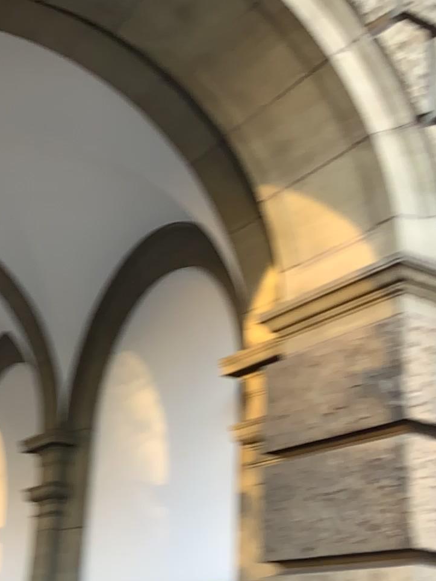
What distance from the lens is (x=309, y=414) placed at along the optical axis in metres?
4.47

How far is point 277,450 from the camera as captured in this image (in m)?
4.62

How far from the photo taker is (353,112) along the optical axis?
4.47 meters

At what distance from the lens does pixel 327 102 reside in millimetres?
4587

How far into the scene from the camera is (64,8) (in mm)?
4668

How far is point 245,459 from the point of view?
4.83 meters

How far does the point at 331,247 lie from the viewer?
4682mm

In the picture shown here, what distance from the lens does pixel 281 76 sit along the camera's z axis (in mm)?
4669

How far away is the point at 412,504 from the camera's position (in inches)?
149
